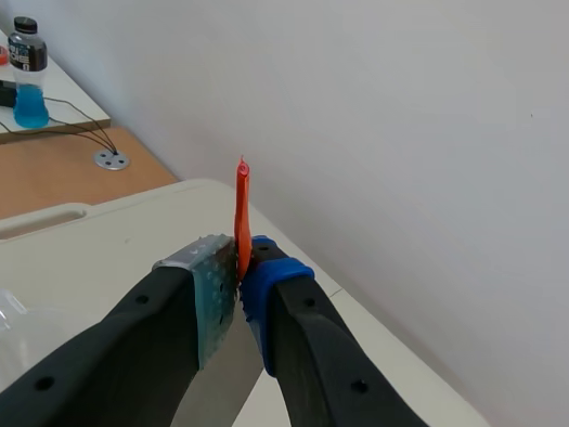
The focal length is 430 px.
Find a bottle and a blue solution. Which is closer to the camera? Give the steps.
Bottle: at (26, 44), depth ~ 81.3 cm
Blue solution: at (30, 114), depth ~ 92.9 cm
Depths: 81.3 < 92.9
Closer: bottle
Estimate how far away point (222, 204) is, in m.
0.620
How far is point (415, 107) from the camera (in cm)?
56.6
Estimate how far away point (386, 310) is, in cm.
71.4
